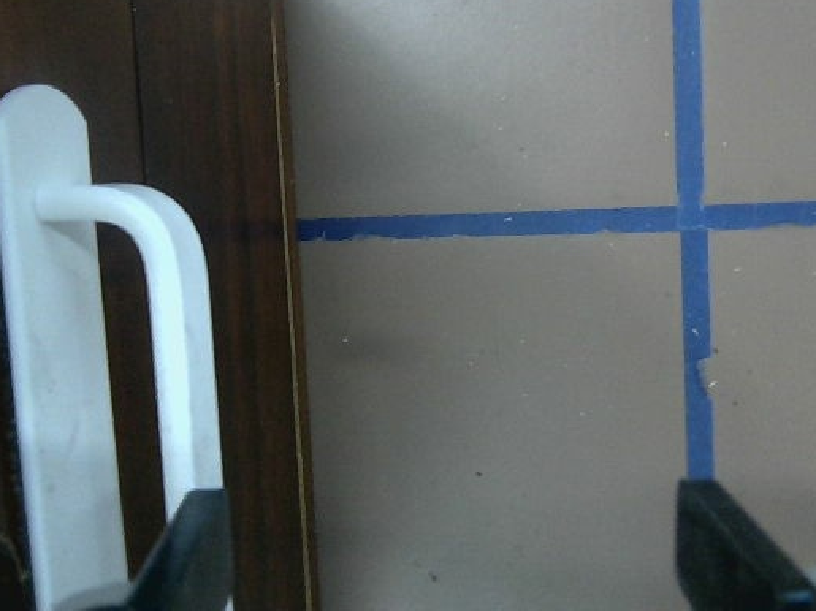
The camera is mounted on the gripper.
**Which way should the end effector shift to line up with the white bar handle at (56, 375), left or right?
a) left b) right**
a) left

